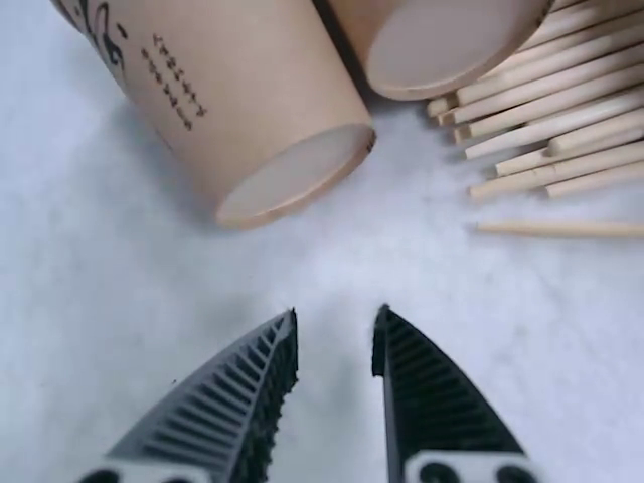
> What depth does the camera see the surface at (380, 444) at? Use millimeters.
That's 134mm.
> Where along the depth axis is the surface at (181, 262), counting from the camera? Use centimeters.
16.1cm or so.
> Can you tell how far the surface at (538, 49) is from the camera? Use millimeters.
I'd say 142mm.
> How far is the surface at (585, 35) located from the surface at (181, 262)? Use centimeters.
The distance is about 14.7cm.
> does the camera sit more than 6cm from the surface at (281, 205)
yep
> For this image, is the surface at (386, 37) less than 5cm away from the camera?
nope
